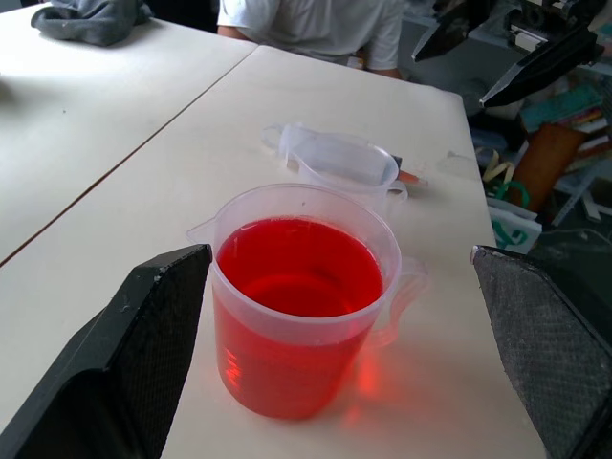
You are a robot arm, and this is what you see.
In terms of depth, which comes first from the camera: the surface at x=363, y=66 or the surface at x=153, y=263?
A: the surface at x=363, y=66
B: the surface at x=153, y=263
Answer: B
Is the surface at x=128, y=199 or the surface at x=443, y=172 the nearer one?
A: the surface at x=128, y=199
B: the surface at x=443, y=172
Answer: A
How far off is the surface at x=446, y=163 from whoever took this picture?
A: 144 millimetres
B: 485 millimetres
C: 264 millimetres
Answer: B
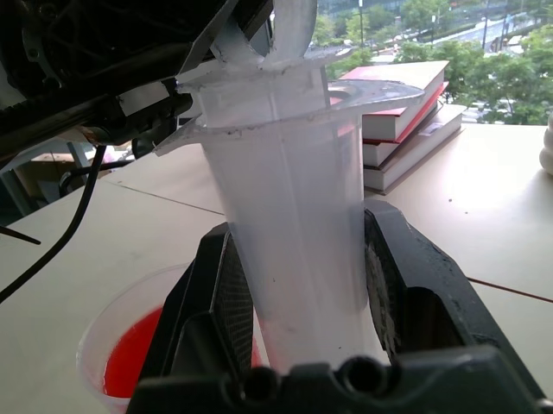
In terms of depth, which comes first from the camera: the surface at x=113, y=64 or the surface at x=457, y=205?
A: the surface at x=113, y=64
B: the surface at x=457, y=205
Answer: A
How far off is the surface at x=216, y=105 from whoever took this picture?
A: 75 millimetres
B: 162 millimetres
Answer: A
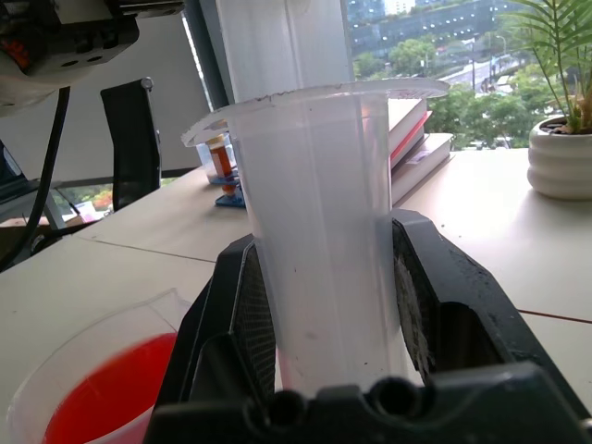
In terms of depth, which comes first from the camera: the surface at x=361, y=289 or the surface at x=28, y=89?
A: the surface at x=361, y=289
B: the surface at x=28, y=89
Answer: A
How far off is the surface at x=298, y=102 from whoever took this picture?
A: 108 millimetres
B: 242 millimetres
C: 162 millimetres
D: 72 millimetres
Answer: D
